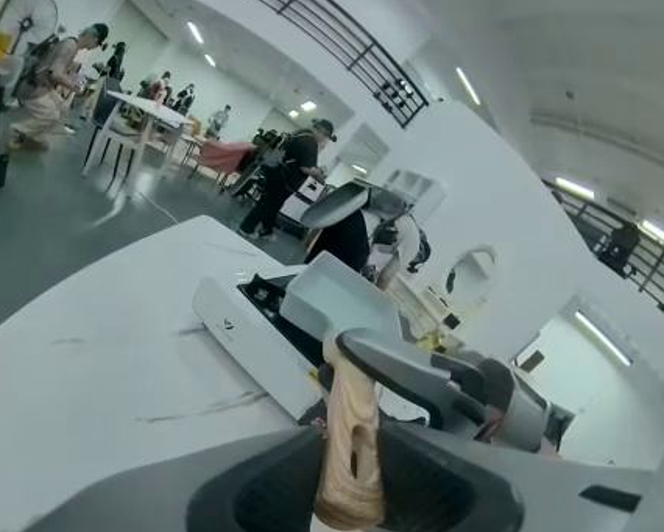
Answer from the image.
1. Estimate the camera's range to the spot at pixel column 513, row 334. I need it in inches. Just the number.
63.6
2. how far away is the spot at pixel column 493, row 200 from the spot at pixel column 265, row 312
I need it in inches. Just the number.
113.0
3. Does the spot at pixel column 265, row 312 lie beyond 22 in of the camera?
no
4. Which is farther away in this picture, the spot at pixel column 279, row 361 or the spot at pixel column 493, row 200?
spot at pixel column 493, row 200
